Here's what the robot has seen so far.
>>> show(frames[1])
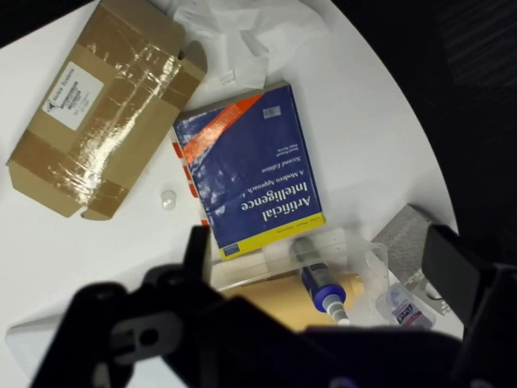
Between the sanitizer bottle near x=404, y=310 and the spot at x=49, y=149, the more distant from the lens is the sanitizer bottle near x=404, y=310.
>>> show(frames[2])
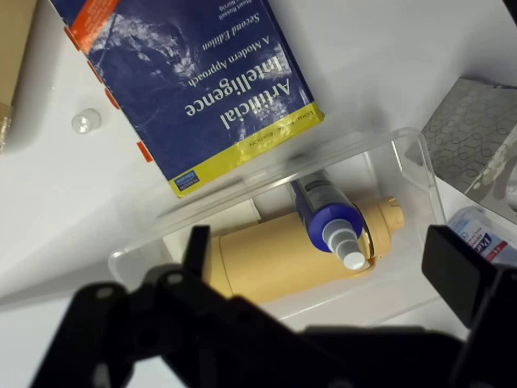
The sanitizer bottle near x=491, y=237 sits 464 millimeters from the camera.
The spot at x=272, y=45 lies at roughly 396 millimeters from the camera.
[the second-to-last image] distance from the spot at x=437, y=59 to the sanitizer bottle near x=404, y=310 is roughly 1146 millimeters
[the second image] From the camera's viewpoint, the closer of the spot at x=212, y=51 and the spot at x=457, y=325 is the spot at x=212, y=51.
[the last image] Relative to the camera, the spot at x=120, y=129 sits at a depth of 452 millimeters.
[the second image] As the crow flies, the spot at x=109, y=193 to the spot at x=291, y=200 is 223 millimeters.
